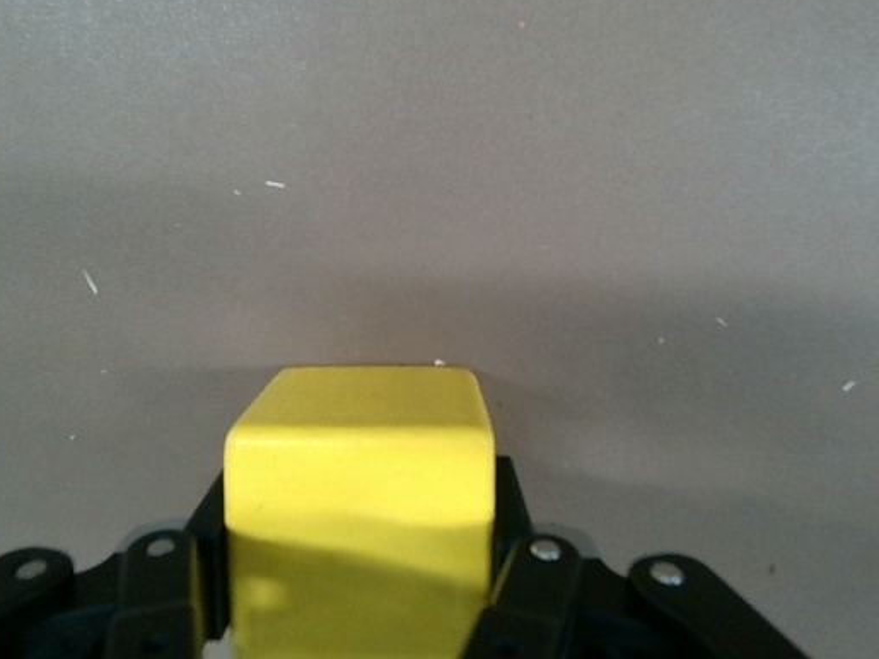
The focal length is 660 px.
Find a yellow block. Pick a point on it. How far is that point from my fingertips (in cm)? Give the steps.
Where the fingertips would meet: pixel (375, 492), depth ≈ 16.4 cm
Yellow block: pixel (359, 470), depth ≈ 12.1 cm
Ahead = object depth − fingertip depth = 12.1 − 16.4 = -4.3 cm
Right of the fingertips ≈ 0.0 cm
Down from the fingertips ≈ -2.0 cm
Total distance = √(ahead² + right² + down²) = √((-4.3)² + 0.0² + (-2.0)²) = 4.7 cm
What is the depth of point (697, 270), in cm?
15.9
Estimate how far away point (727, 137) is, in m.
0.155
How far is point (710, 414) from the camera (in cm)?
16.4
